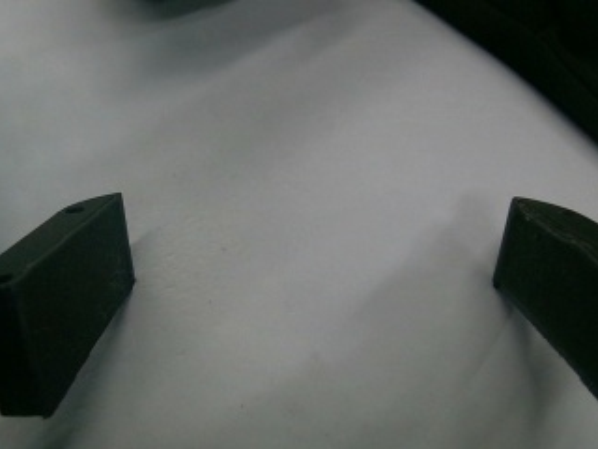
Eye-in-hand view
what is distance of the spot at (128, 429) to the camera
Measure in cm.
8.4 centimeters
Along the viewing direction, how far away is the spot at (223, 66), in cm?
12.7 centimeters
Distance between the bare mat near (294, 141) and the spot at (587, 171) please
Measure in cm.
8.4 centimeters
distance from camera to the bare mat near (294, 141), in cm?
11.6 centimeters
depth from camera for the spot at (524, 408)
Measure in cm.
8.9 centimeters
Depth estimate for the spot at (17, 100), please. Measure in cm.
11.8 centimeters
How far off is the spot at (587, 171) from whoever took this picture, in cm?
11.7 centimeters
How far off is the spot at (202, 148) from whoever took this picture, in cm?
11.4 centimeters
